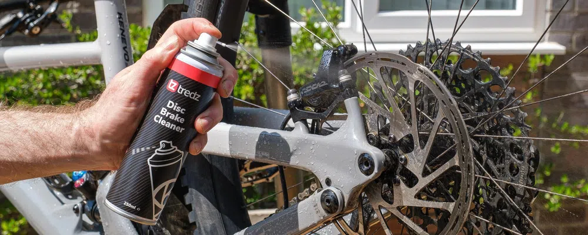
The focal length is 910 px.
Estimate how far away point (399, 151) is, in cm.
91.0
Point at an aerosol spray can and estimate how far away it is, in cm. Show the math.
Position in the image: (166, 132)
Endpoints: (127, 217), (210, 35)
Span in pixels = sqrt((210 - 127)**2 + (217 - 35)**2) = 200 px
Actual span ~ 19.0 cm
Distance from the camera = focal length * actual span / span in pixels = 910 * 19.0 / 200 = 86.5 cm
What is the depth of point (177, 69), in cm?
85.5
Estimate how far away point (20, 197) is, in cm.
127.3
